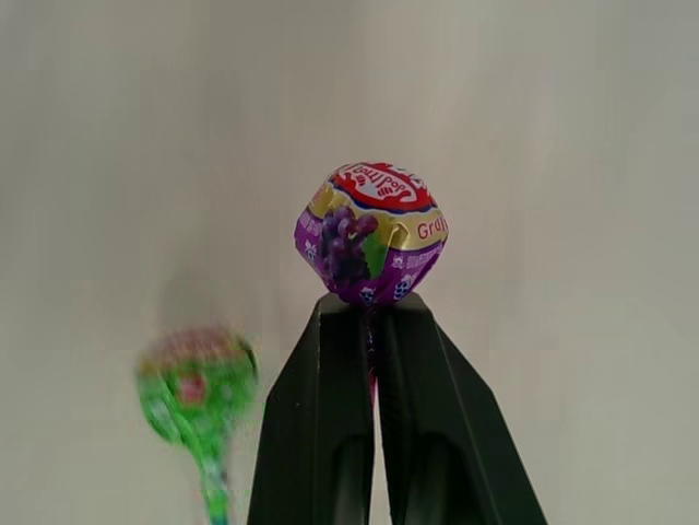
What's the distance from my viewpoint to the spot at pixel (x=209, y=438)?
12.0 centimeters
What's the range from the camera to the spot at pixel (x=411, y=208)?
8.0 centimeters
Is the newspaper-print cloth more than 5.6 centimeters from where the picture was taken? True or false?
not in frame
